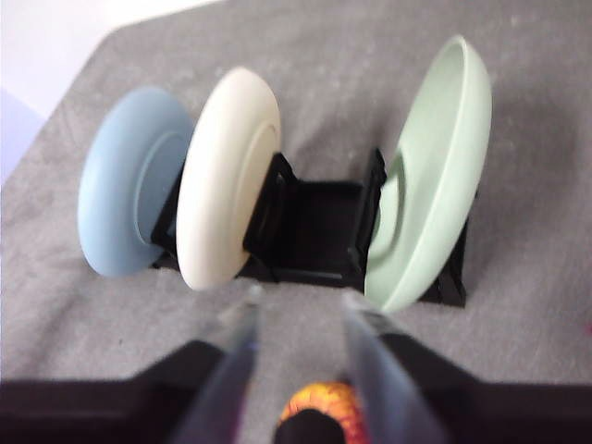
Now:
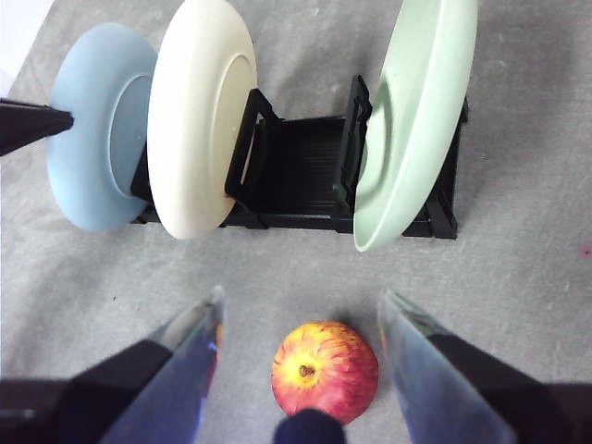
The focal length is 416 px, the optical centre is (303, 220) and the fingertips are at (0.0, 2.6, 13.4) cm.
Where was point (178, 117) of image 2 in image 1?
[210, 179]
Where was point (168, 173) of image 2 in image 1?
[194, 227]
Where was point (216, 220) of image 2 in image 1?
[231, 272]
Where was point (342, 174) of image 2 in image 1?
[357, 238]
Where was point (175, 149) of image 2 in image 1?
[203, 207]
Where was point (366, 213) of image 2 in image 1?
[378, 276]
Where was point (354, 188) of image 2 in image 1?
[366, 251]
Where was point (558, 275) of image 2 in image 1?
[563, 351]
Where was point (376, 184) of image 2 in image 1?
[387, 249]
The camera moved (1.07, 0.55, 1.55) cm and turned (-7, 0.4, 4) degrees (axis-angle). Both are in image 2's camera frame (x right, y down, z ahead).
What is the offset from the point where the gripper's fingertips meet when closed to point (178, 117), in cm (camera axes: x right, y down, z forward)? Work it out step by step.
In image 1: (210, 179)
Lens distortion: small
Corrected for the turn = (210, 179) rotated by (7, -0.4, -4) degrees = (201, 134)
Shift in x = 201 - 178 = 23 px
Pixels from centre = 201 - 303 = -102 px
Depth = (focal length · move right - pixels from centre · move ahead) / shift = (416 · 1.07 - (-102) · 1.55) / 23 = (445.12 - (-158.1)) / 23 = 603.22 / 23 = 26.2 cm
Right of the camera = (x - centre x) · depth / focal length = (178 - 303) · 26.2 / 416 = -7.9 cm
Down from the camera = (y - centre y) · depth / focal length = (117 - 220) · 26.2 / 416 = -6.5 cm
From the fingertips = (right, down, depth) - fingertips = (-7.9, -6.5, 26.2) - (0.0, 2.6, 13.4) = (-7.9, -9.1, 12.8) cm
Is that point where the fingertips would close? no
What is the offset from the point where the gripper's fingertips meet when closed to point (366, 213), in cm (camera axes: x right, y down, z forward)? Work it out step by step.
In image 1: (378, 276)
Lens distortion: small
Corrected for the turn = (378, 276) rotated by (7, -0.4, -4) degrees = (376, 220)
Shift in x = 376 - 366 = 10 px
Pixels from centre = 376 - 303 = 73 px
Depth = (focal length · move right - pixels from centre · move ahead) / shift = (416 · 1.07 - 73 · 1.55) / 10 = (445.12 - 113.15) / 10 = 331.97 / 10 = 33.2 cm
Right of the camera = (x - centre x) · depth / focal length = (366 - 303) · 33.2 / 416 = 5.0 cm
Down from the camera = (y - centre y) · depth / focal length = (213 - 220) · 33.2 / 416 = -0.6 cm
From the fingertips = (right, down, depth) - fingertips = (5.0, -0.6, 33.2) - (0.0, 2.6, 13.4) = (5.0, -3.2, 19.8) cm
Is that point where the fingertips would close? no
